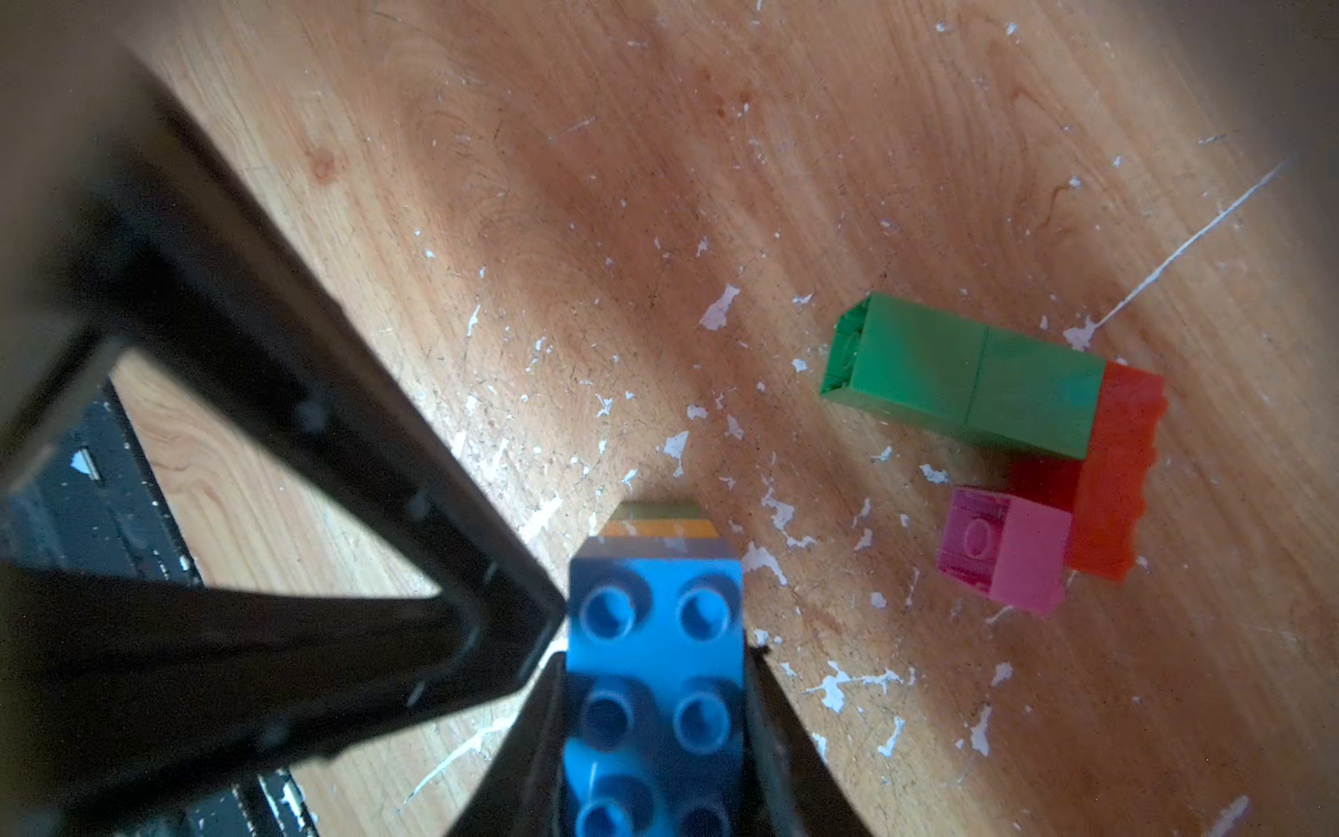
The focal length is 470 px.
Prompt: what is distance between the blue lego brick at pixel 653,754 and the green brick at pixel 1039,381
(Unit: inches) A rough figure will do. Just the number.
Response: 6

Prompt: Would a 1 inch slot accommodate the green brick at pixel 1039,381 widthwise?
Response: no

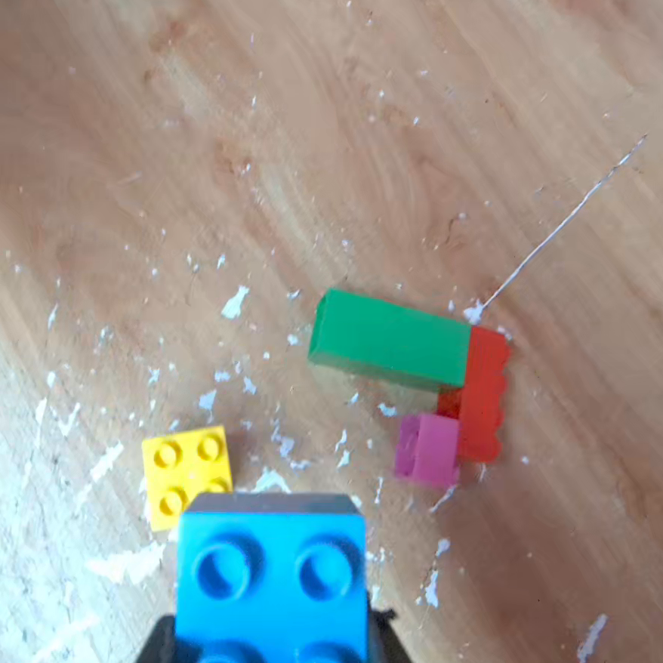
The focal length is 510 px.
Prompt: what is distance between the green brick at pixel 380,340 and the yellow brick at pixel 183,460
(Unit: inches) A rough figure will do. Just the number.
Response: 4

